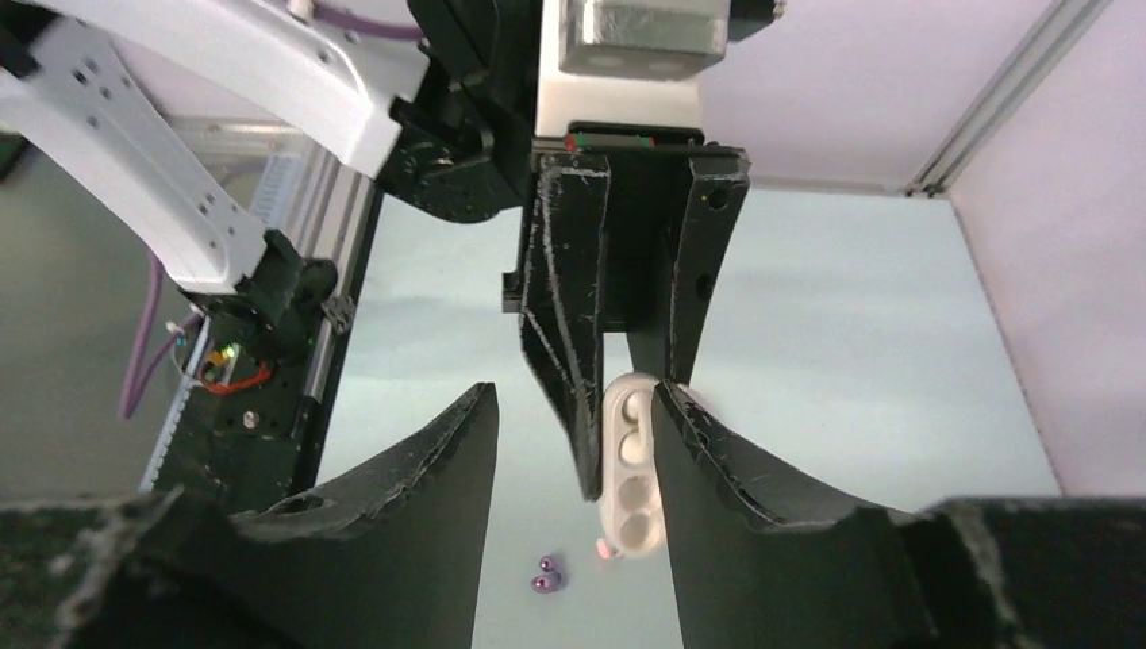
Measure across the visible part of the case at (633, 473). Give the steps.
Actual span ≈ 6.6 cm
Opposite edges: (631, 556), (636, 374)
Span in pixels = √((636 − 631)² + (556 − 374)²) = 182 px
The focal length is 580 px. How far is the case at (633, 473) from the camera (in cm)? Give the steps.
Distance = focal length × actual span / span in pixels = 580 × 6.6 / 182 = 21.0 cm
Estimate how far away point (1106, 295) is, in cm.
52.9
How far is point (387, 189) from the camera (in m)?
0.307
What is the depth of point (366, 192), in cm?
69.1
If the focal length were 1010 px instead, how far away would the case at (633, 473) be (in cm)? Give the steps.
Distance = focal length × actual span / span in pixels = 1010 × 6.6 / 182 = 36.6 cm
